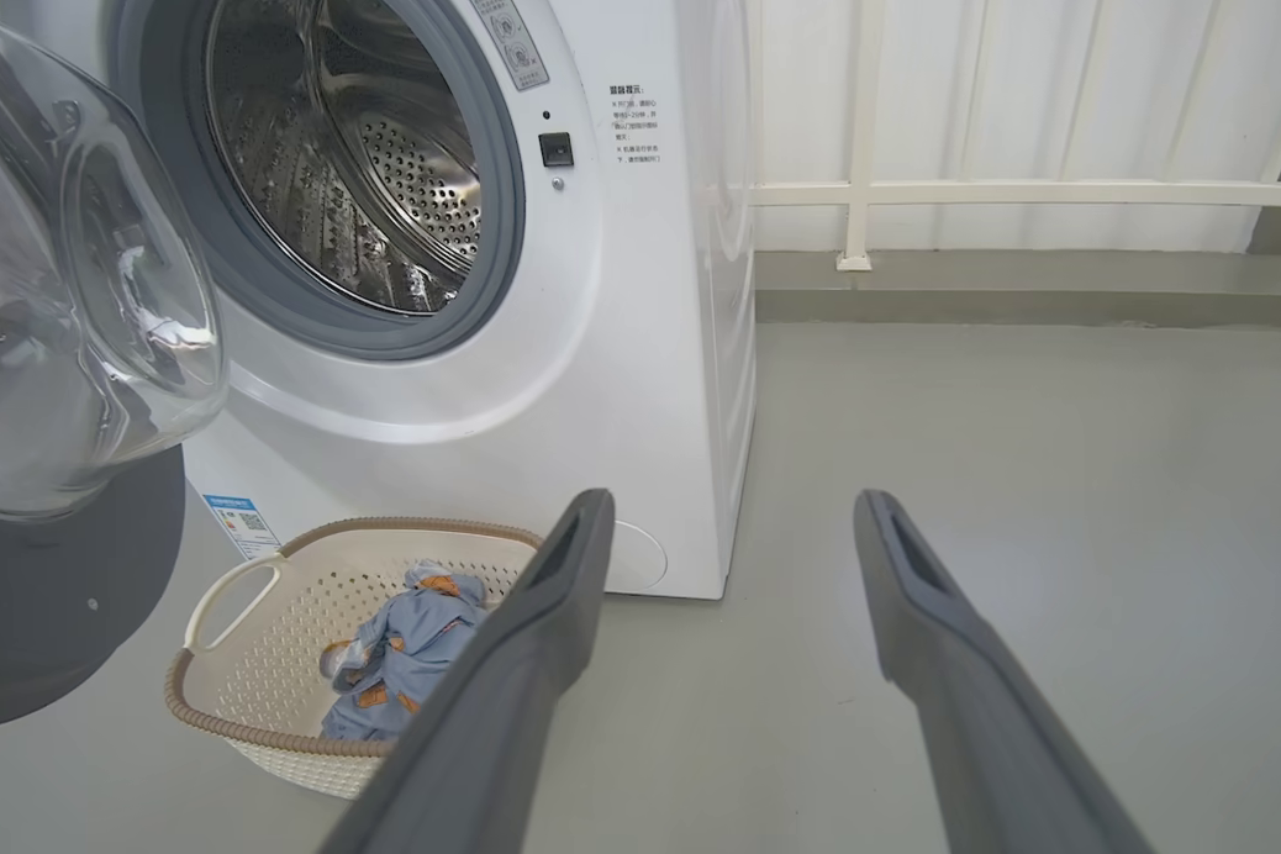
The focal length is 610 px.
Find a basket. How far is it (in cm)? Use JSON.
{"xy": [251, 691], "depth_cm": 51.1}
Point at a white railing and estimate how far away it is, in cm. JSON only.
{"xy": [1254, 191], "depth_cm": 105.7}
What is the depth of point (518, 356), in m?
0.51
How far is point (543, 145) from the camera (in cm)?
41.0
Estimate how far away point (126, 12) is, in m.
0.40
